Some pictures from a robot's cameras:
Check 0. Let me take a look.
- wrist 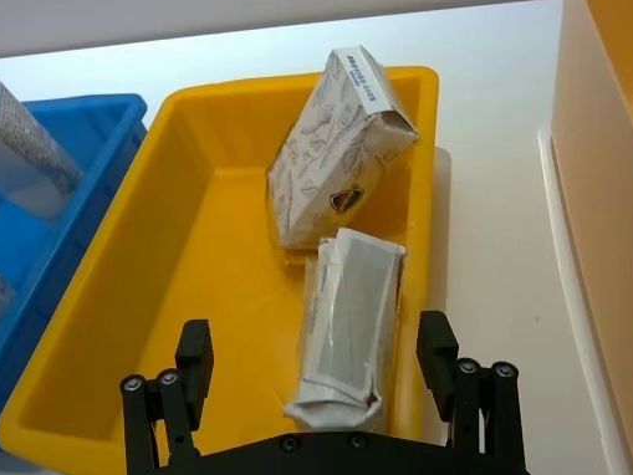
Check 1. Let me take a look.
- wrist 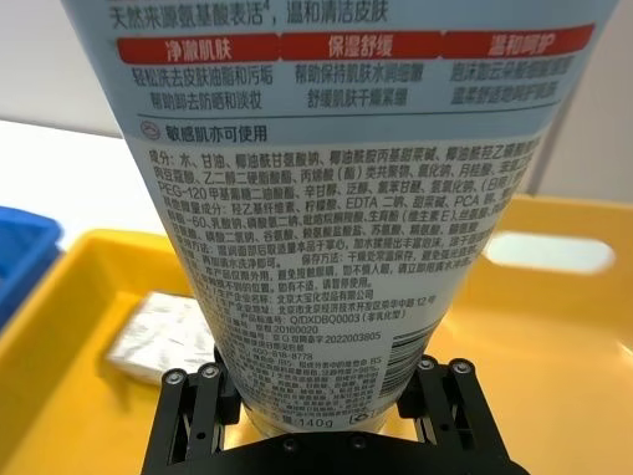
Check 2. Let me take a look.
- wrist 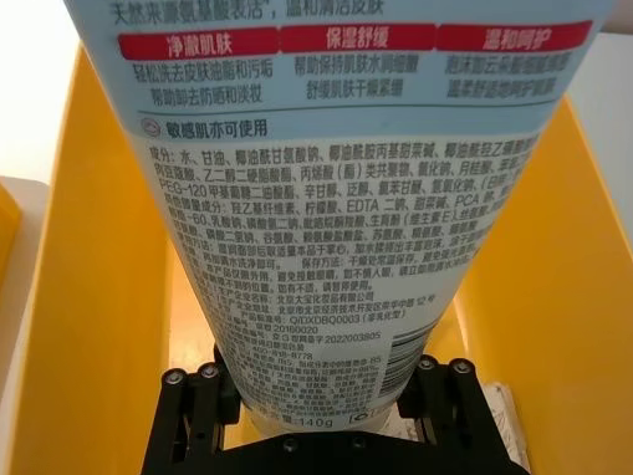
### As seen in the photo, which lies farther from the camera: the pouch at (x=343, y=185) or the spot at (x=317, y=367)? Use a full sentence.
In this photo, of the pouch at (x=343, y=185) and the spot at (x=317, y=367), the more distant one is the spot at (x=317, y=367).

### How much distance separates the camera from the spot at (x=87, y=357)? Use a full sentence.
The camera is separated from the spot at (x=87, y=357) by 17.1 cm.

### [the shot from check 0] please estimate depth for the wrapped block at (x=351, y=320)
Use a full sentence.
Seen from the camera, the wrapped block at (x=351, y=320) lies at a depth of 15.2 cm.

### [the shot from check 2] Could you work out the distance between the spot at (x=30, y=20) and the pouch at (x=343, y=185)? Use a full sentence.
As the crow flies, the spot at (x=30, y=20) to the pouch at (x=343, y=185) is 37.9 cm.

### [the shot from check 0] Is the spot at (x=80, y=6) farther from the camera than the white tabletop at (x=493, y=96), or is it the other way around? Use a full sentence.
Of the spot at (x=80, y=6) and the white tabletop at (x=493, y=96), the more distant from the viewpoint is the spot at (x=80, y=6).

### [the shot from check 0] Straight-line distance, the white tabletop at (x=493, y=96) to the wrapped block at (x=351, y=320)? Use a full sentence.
The white tabletop at (x=493, y=96) and the wrapped block at (x=351, y=320) are 27.3 cm apart.

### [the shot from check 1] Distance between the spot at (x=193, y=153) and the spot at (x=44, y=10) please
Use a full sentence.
A string stretched from the spot at (x=193, y=153) to the spot at (x=44, y=10) would measure 50.3 cm.

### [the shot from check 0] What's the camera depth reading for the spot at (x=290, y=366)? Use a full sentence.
The estimated depth of the spot at (x=290, y=366) from the camera is 25.8 cm.

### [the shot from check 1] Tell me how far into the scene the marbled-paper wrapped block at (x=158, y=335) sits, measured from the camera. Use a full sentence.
The marbled-paper wrapped block at (x=158, y=335) appears at a camera distance of 31.6 cm.

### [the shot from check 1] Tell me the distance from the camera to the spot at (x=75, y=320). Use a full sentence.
Along the camera's viewing axis, the spot at (x=75, y=320) is 34.4 cm out.

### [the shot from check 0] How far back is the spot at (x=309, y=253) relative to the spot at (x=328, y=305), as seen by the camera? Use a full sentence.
With the spot at (x=328, y=305) set to zero depth, the spot at (x=309, y=253) sits at 12.9 cm.

